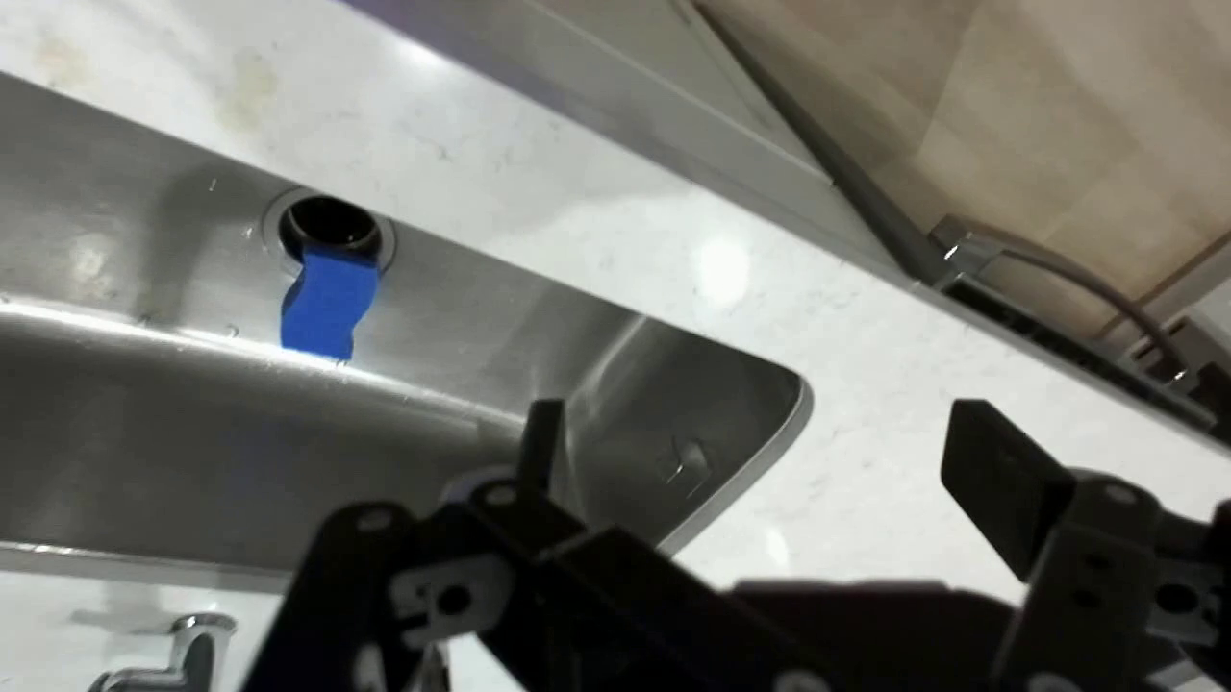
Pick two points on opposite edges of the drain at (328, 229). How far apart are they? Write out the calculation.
Real size ≈ 11.3 cm
Opposite edges: (262, 231), (392, 228)
Size in pixels = √((392 - 262)² + (231 - 228)²) = 130 px
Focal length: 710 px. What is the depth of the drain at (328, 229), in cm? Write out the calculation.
Depth = focal length · real size / size in pixels = 710 · 11.3 / 130 = 61.7 cm
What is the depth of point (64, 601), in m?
0.56
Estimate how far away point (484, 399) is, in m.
0.86
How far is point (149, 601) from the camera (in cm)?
58.0
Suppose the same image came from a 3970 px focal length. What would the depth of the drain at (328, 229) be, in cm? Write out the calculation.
Depth = focal length · real size / size in pixels = 3970 · 11.3 / 130 = 345.1 cm
